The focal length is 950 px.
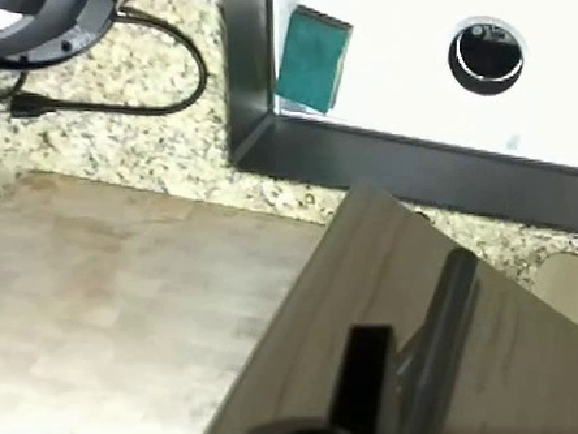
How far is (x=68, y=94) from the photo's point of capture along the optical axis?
112.8 cm

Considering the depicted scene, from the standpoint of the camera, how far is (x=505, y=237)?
1.04 m

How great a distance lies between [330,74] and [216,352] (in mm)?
386

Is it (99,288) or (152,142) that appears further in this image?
(152,142)

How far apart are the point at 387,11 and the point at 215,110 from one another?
0.23 meters

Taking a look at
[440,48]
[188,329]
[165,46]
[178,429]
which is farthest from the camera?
[440,48]

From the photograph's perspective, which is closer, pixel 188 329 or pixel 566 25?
pixel 188 329

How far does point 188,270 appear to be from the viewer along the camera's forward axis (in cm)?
105.1

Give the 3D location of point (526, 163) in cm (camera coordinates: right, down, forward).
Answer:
(28.8, -6.7, 114.0)

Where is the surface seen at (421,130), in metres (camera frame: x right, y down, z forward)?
(0.164, -0.107, 1.181)

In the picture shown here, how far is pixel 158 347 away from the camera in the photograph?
96.4 centimetres

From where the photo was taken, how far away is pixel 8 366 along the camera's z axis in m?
0.95

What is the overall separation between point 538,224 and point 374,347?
0.92 meters

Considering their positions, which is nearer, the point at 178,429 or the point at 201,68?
the point at 178,429

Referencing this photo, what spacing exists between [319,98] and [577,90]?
1.019 ft

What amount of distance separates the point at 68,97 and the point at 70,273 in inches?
8.10

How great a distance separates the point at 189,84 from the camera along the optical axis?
3.518 ft

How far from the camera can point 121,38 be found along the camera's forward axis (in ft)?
3.50

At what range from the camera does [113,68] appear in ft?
3.58

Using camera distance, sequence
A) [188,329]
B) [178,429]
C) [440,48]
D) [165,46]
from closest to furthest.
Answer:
[178,429], [188,329], [165,46], [440,48]

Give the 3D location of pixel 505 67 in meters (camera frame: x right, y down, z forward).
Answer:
(0.254, -0.178, 1.111)

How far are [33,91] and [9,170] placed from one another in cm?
11.9

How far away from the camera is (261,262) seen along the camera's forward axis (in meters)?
1.06
